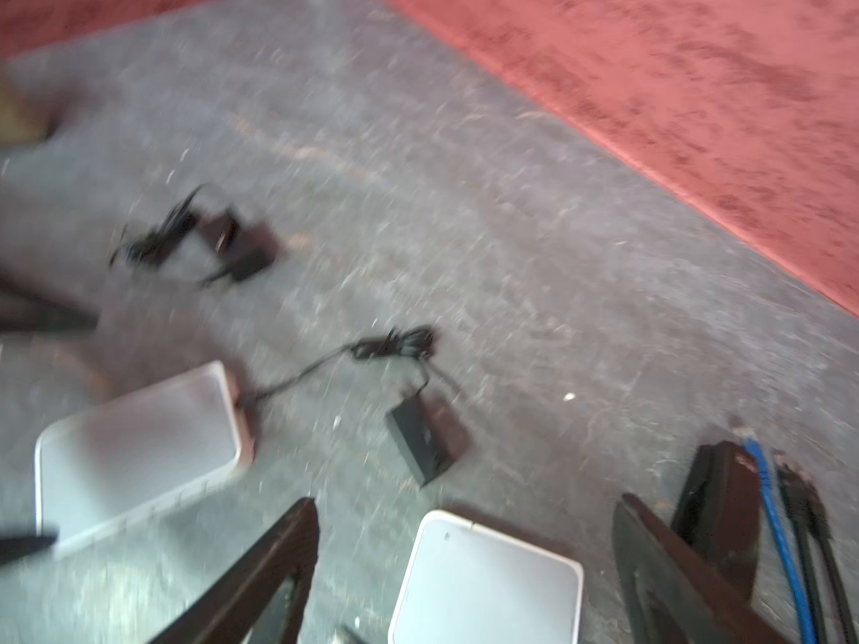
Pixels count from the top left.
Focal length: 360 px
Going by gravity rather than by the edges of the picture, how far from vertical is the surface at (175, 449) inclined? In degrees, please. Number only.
89
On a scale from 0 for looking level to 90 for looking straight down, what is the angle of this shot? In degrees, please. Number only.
62
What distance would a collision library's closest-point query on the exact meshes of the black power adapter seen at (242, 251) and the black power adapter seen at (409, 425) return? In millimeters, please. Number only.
163
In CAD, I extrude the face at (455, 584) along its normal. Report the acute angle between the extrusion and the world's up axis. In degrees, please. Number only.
1
